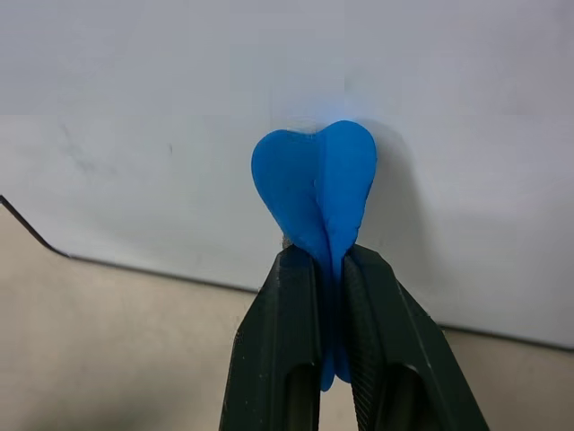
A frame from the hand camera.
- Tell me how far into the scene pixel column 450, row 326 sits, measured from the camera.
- 17.3 cm
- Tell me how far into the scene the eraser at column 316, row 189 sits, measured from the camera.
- 9.3 cm
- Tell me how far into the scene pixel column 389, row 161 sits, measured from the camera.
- 10.8 cm
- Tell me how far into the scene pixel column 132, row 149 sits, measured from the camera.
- 12.6 cm
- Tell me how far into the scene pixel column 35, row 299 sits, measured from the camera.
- 19.9 cm
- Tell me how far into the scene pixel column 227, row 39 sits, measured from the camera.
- 8.9 cm
